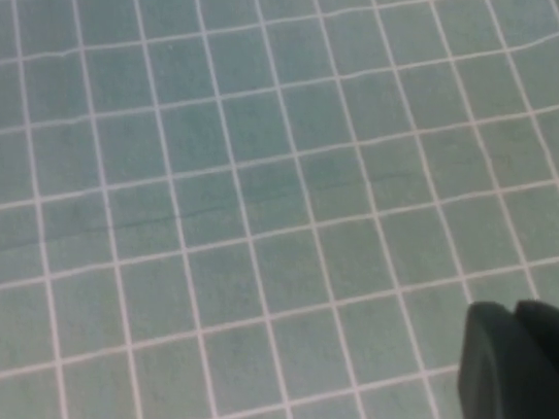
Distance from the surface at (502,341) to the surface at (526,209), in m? ~0.33 m
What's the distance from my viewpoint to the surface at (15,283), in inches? ~14 in
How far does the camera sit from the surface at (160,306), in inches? ~14 in
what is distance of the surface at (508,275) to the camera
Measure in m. ~0.38 m
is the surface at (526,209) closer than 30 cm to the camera no
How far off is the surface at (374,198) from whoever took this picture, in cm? ~40 cm
